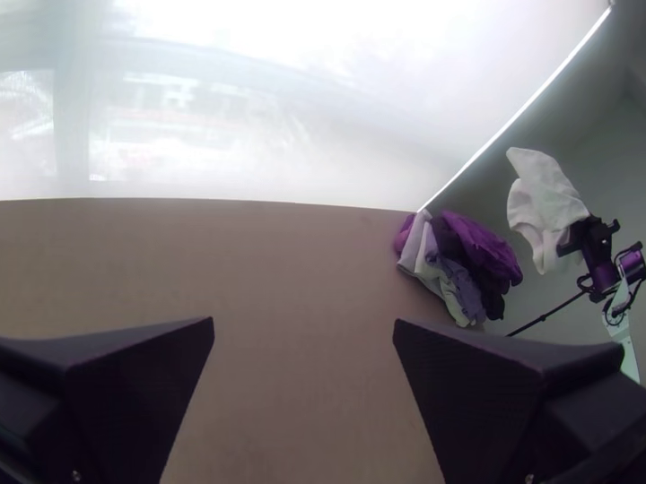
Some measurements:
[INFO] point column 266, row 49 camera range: 0.504 metres
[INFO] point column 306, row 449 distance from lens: 0.392 metres
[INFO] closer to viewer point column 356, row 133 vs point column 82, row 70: Point column 82, row 70
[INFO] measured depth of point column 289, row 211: 0.676 metres
